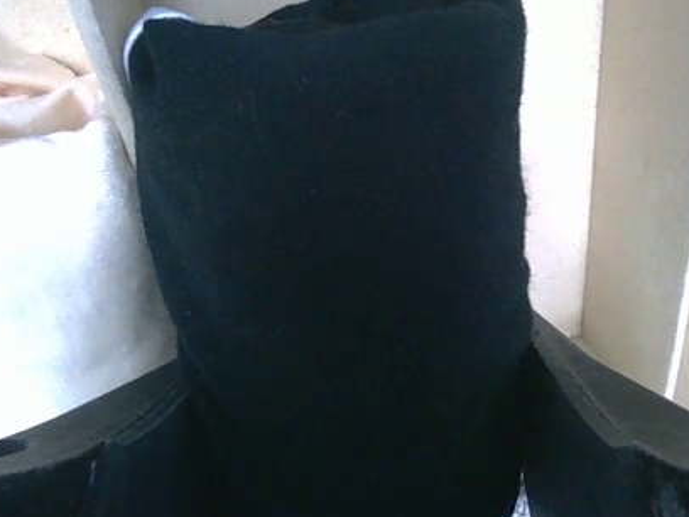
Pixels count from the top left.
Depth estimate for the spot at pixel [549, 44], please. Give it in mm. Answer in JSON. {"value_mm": 164}
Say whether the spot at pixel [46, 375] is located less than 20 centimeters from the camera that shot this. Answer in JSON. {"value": true}
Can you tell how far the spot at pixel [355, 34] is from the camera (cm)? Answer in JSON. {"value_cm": 7.5}
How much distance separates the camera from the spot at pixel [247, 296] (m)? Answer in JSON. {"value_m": 0.086}
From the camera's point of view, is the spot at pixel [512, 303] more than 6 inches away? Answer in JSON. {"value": false}
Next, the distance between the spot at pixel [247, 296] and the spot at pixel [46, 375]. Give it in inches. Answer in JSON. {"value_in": 2.2}
